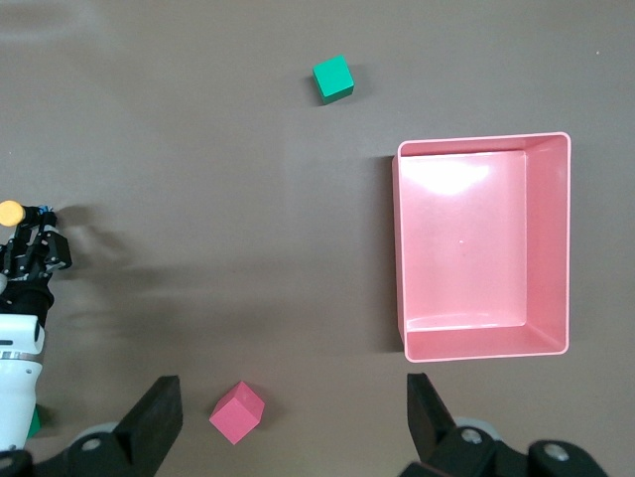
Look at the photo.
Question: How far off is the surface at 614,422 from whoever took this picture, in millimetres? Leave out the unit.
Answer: 674

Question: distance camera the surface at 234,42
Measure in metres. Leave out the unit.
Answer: 0.617

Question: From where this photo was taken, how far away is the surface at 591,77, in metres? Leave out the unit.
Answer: 0.613

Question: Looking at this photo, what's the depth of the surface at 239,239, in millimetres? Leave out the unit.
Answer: 652

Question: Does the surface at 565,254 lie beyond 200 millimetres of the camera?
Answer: yes

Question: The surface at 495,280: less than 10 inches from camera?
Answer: no

